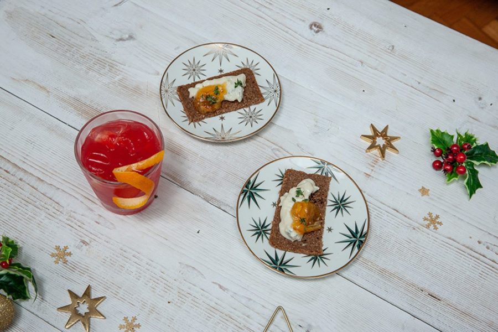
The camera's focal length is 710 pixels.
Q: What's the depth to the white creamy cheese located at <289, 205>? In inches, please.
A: 33.1
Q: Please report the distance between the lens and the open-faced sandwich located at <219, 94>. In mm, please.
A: 910
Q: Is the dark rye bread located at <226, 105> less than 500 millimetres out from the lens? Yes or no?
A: no
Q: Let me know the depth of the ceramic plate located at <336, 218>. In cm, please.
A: 85.6
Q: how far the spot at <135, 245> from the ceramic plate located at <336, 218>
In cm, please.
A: 24.4
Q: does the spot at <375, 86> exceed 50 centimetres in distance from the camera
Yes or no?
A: yes
